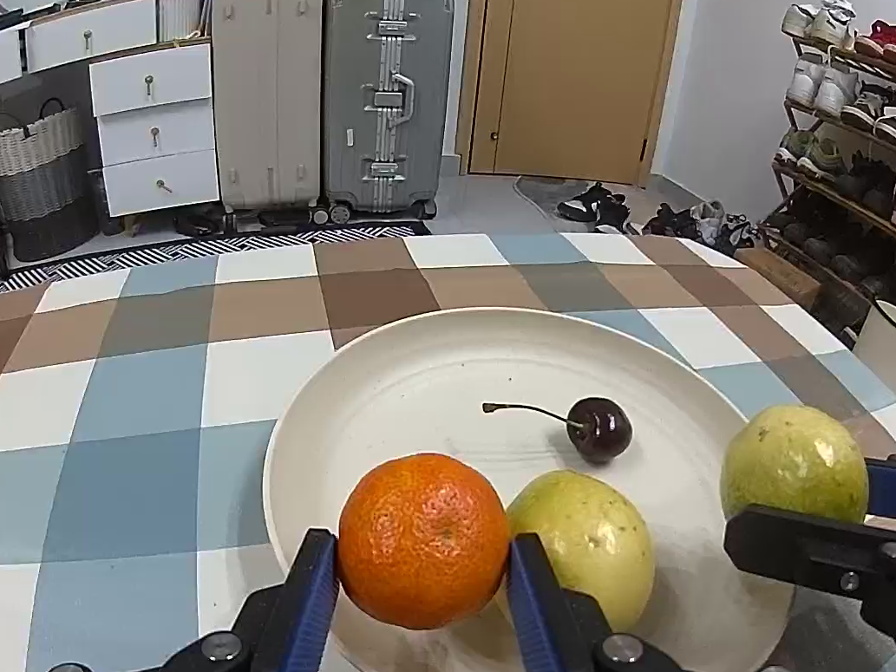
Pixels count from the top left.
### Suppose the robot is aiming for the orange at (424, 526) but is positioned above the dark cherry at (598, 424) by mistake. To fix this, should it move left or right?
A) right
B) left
B)

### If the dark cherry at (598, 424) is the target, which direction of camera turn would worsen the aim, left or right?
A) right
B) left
B)

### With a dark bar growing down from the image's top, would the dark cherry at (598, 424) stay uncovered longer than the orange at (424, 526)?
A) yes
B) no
B)

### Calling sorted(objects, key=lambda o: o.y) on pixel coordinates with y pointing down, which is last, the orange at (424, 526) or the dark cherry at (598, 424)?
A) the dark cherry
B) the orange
B)

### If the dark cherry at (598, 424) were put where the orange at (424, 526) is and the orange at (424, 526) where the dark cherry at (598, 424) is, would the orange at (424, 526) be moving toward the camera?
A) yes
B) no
B)

